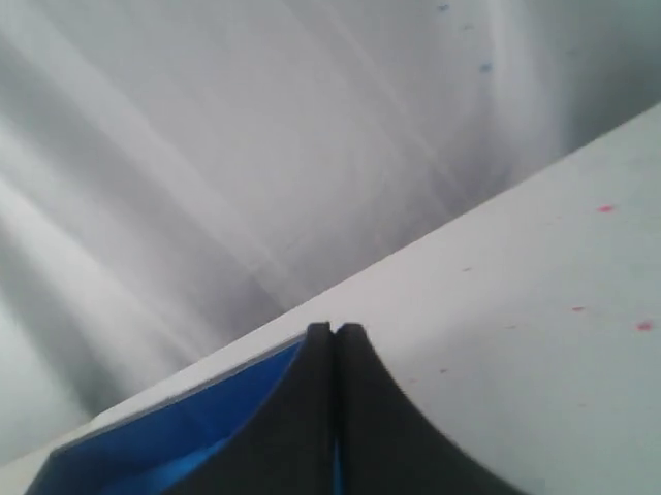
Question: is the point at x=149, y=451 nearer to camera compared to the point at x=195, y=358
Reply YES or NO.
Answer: YES

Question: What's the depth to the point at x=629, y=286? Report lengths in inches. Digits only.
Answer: 18.2

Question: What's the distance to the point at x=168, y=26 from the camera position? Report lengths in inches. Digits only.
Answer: 27.5

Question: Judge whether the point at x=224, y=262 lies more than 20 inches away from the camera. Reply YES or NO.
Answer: YES

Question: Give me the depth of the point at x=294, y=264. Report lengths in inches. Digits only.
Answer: 33.2

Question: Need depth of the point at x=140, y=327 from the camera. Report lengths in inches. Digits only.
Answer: 34.5

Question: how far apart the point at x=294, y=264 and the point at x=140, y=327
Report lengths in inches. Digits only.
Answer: 11.4

